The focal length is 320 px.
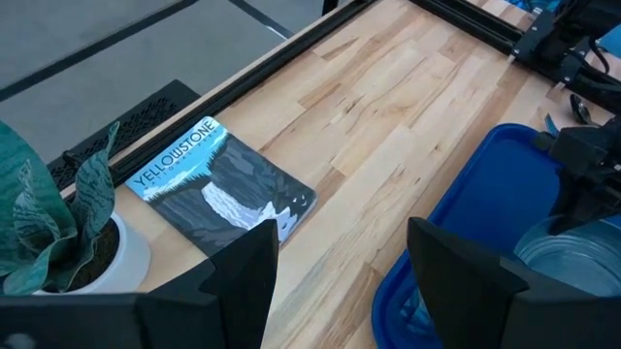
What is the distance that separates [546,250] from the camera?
1.295ft

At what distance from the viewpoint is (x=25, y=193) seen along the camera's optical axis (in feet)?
0.75

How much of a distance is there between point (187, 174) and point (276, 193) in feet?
0.42

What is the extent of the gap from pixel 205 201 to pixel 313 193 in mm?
148

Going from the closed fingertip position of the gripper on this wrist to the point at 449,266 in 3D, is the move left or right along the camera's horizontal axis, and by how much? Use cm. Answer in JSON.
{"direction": "right", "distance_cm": 2.4}

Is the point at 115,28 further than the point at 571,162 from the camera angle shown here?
Yes

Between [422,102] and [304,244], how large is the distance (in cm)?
34.3

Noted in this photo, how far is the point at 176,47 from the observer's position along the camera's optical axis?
181.0 cm

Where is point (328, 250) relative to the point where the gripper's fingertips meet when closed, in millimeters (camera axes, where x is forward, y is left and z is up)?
(306, -9, -77)

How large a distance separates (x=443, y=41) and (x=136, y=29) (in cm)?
187.3

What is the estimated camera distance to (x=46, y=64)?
1647mm

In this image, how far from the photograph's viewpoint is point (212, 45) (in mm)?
1851

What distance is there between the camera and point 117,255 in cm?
31.6

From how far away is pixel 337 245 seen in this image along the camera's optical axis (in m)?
0.42

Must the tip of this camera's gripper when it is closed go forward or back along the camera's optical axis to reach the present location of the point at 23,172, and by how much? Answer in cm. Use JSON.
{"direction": "forward", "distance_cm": 10.7}

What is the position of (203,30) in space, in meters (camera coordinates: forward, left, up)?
(1.904, 0.673, 0.898)

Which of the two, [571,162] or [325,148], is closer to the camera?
[571,162]

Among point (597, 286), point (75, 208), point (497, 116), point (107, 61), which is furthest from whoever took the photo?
point (107, 61)

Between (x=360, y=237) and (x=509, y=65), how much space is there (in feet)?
1.68

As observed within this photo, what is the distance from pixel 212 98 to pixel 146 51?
1.60 meters

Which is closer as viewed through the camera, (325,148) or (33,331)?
(33,331)

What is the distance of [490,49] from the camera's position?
26.08 inches

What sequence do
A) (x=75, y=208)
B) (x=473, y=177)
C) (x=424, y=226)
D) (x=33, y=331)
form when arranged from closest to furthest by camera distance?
(x=33, y=331)
(x=424, y=226)
(x=75, y=208)
(x=473, y=177)

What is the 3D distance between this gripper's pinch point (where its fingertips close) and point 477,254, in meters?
0.04

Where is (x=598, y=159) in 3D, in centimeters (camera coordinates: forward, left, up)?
(29.9, -27.4, 1.7)

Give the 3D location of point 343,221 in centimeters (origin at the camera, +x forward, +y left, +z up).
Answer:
(43.8, -4.2, -6.1)

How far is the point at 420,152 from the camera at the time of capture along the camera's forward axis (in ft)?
1.68
